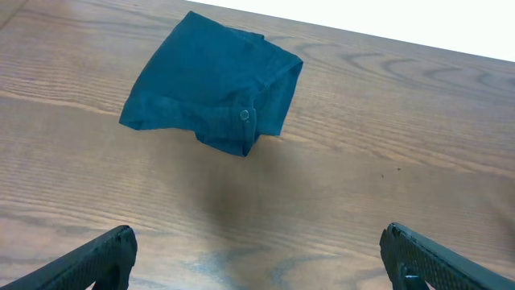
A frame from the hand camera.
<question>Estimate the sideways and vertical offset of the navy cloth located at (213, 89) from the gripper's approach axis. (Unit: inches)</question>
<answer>3.2 left and 1.7 down</answer>
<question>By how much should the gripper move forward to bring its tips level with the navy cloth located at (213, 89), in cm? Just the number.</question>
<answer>39.3</answer>
